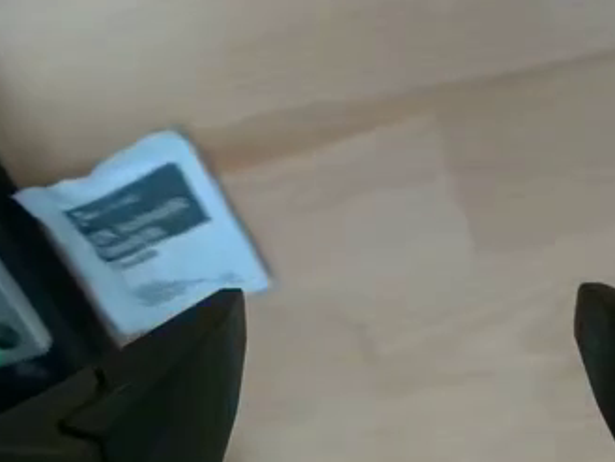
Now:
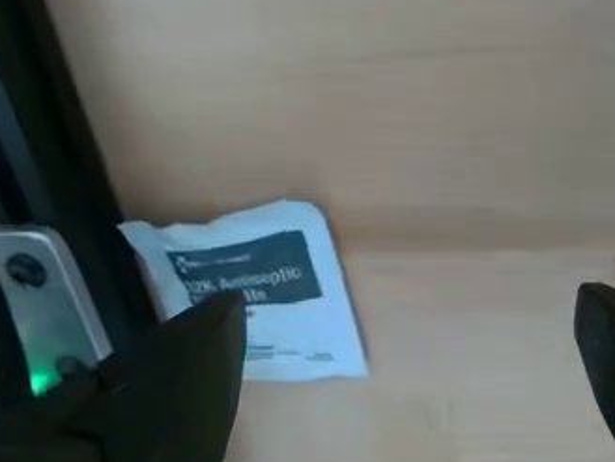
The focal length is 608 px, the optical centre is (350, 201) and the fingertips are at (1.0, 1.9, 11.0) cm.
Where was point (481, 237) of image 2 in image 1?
[328, 128]
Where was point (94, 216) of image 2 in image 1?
out of view
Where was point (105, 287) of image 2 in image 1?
[13, 251]
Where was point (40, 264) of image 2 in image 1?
out of view
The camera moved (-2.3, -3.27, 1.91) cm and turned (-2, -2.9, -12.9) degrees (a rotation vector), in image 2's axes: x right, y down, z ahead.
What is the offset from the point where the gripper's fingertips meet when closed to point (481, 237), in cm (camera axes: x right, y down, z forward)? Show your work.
In image 1: (328, 128)
Lens distortion: small
Without the rotation = (328, 128) rotated by (2, 2.9, 12.9) degrees = (378, 107)
Parallax in y = 107 - 237 = -130 px
Pixels from centre = 107 - 201 = -94 px
Depth = (focal length · move down - pixels from centre · move ahead) / parallax = (608 · (-3.27) - (-94) · 1.91) / (-130) = (-1988.16 - (-179.54)) / (-130) = -1808.62 / (-130) = 13.9 cm
Right of the camera = (x - centre x) · depth / focal length = (481 - 350) · 13.9 / 608 = 3.0 cm
Down from the camera = (y - centre y) · depth / focal length = (237 - 201) · 13.9 / 608 = 0.8 cm
Offset = (right, down, depth) - fingertips = (3.0, 0.8, 13.9) - (1.0, 1.9, 11.0) = (2.0, -1.1, 2.9) cm
Between the fingers? no
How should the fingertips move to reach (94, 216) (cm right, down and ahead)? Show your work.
In image 1: out of view, so can't triangulate
Depth by eye ≈ 14.0 cm
Right of the camera = (x - centre x) · depth / focal length = (94 - 350) · 14.0 / 608 = -5.9 cm
Down from the camera = (y - centre y) · depth / focal length = (216 - 201) · 14.0 / 608 = 0.3 cm
Offset = (right, down, depth) - fingertips = (-5.9, 0.3, 14.0) - (1.0, 1.9, 11.0) = (-6.9, -1.6, 3.0) cm
Between the fingers? no
